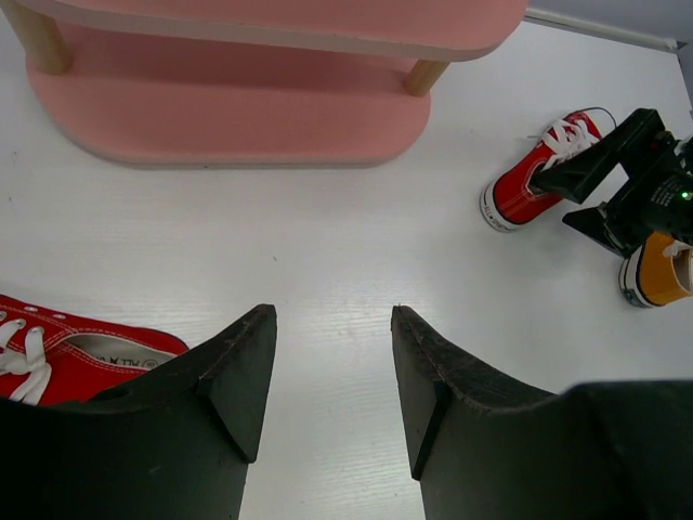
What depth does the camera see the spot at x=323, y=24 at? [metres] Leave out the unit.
0.269
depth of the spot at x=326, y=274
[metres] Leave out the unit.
0.431
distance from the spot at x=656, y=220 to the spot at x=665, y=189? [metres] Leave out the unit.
0.028
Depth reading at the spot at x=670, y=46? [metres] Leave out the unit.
0.731
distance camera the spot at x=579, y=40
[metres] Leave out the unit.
0.652
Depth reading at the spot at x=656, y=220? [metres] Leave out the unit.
0.380
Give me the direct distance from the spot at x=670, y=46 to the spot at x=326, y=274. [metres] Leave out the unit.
0.764
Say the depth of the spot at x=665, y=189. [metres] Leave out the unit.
0.372
